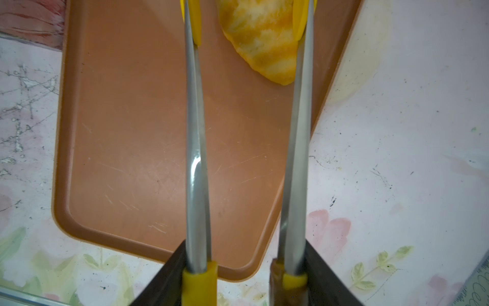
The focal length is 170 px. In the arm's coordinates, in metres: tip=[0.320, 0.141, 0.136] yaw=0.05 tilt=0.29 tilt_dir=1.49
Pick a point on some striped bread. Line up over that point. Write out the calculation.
Striped bread: at (261, 39)
Spot straight below the gripper: (239, 175)
Error right in the picture: about 0.018 m
Error up in the picture: about 0.128 m
Picture right, in the arm's axes = (cos(yaw), sin(yaw)) = (cos(0.05), sin(0.05)) = (0.999, 0.050)
Picture up, in the arm's axes = (-sin(yaw), cos(yaw)) = (-0.050, 0.999)
Move = error right * picture right + error up * picture up = 0.018 * (0.999, 0.050) + 0.128 * (-0.050, 0.999) = (0.012, 0.129) m
Target = tip + move = (0.320, 0.141) + (0.012, 0.129) = (0.332, 0.270) m
Distance to move = sqrt(0.012^2 + 0.129^2) = 0.130 m
Lined up before moving (within 0.02 m)? 0.130 >= 0.02, so no
